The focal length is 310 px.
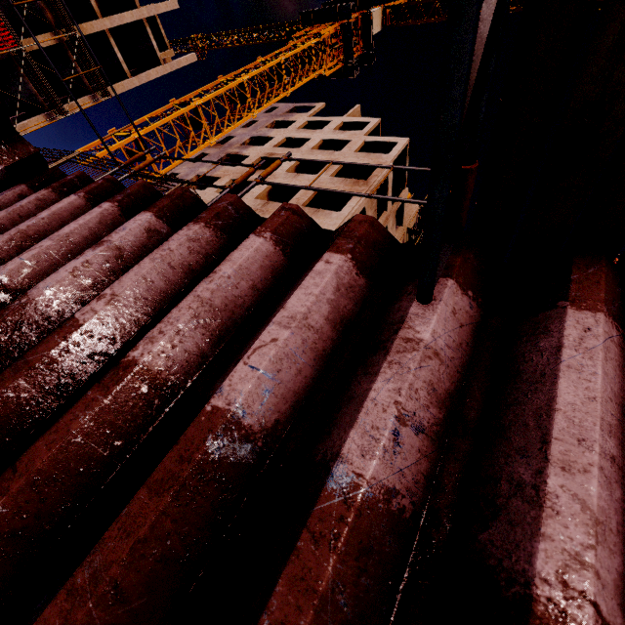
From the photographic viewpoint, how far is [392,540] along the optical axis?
85cm

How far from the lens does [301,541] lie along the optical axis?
80 cm

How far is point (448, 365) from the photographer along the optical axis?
1.15 metres

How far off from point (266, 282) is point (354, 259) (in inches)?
18.9

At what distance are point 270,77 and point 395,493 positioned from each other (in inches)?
1328

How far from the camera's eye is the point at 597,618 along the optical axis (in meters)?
0.64

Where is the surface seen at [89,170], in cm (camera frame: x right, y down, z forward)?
(-546, -348, 765)

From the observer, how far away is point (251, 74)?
23297mm

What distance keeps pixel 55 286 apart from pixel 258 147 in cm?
3080

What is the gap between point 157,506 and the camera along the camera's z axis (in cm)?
92

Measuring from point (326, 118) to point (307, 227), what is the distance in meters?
34.1

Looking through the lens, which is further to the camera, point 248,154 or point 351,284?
point 248,154

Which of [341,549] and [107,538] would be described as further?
[107,538]

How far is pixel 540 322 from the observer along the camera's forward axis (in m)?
1.16

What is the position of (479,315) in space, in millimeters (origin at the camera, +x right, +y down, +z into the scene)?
(701, 14, 1316)

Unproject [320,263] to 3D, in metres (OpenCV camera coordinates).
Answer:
(0.04, -0.24, 1.52)

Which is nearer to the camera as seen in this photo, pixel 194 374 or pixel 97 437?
pixel 97 437

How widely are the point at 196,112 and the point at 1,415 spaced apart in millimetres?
25010

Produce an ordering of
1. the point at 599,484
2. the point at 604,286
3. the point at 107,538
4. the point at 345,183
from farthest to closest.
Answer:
the point at 345,183 > the point at 604,286 > the point at 107,538 > the point at 599,484

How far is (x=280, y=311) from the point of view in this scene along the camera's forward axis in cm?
135

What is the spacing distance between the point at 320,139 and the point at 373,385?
30550 mm

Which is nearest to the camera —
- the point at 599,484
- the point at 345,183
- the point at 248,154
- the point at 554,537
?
the point at 554,537

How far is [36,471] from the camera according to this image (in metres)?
1.06
